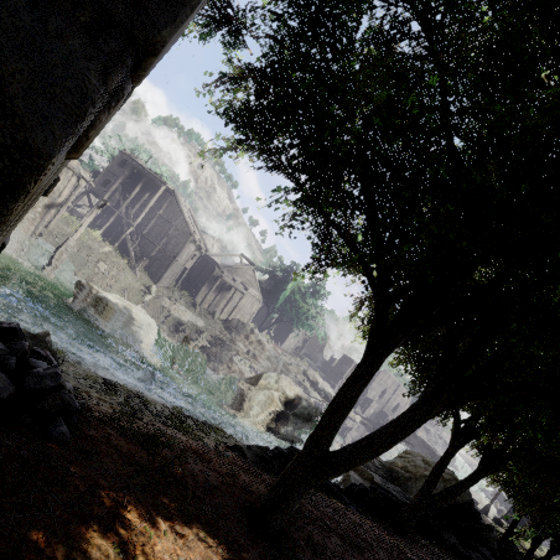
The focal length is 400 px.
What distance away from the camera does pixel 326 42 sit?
21.4 ft

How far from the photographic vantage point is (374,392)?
8020cm

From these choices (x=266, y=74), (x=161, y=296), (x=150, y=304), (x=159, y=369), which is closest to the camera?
(x=266, y=74)

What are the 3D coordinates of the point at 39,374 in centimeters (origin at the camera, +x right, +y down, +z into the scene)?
(-333, 131, 505)

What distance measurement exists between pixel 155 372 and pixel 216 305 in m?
35.6

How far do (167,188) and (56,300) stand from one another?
2564cm

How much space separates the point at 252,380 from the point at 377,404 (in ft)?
187

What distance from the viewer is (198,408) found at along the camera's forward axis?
17.4 meters

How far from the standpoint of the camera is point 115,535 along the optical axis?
3843 mm

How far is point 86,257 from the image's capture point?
3268 centimetres

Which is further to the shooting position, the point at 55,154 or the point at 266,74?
the point at 266,74

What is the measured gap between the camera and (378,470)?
22614 mm

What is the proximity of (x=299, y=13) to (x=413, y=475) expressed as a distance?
23222 mm

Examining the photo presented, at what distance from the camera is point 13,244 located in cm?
2288

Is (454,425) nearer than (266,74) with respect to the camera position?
No

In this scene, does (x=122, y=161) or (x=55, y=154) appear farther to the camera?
(x=122, y=161)

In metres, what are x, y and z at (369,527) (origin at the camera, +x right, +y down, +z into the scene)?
(2.46, 6.94, 11.01)

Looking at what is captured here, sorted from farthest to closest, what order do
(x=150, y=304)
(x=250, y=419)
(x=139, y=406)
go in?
(x=150, y=304), (x=250, y=419), (x=139, y=406)

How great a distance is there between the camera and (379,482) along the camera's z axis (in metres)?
19.3

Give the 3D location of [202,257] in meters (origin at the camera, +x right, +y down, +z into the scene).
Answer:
(-10.63, -2.93, 52.80)

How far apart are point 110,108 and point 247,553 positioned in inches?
227

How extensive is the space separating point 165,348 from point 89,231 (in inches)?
832

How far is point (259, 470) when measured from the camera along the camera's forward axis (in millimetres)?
9815
